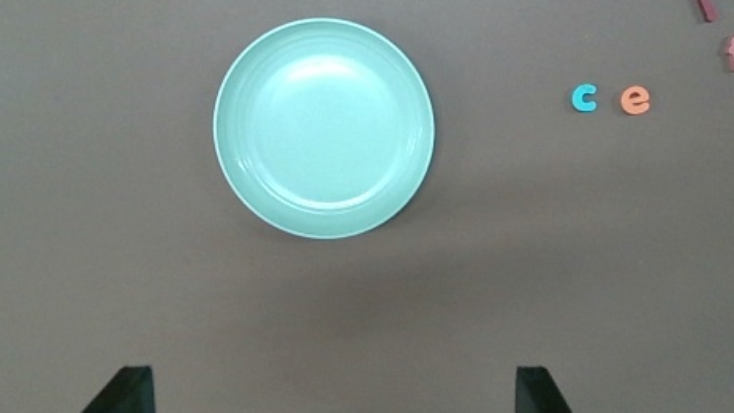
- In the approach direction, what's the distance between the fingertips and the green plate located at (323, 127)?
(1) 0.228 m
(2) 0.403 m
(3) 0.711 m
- (2) 0.403 m
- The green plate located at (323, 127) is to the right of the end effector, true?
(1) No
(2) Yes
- (1) No
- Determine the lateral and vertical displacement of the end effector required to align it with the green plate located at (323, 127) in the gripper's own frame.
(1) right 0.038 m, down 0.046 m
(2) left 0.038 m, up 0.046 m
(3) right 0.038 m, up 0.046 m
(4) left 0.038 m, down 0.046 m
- (2) left 0.038 m, up 0.046 m
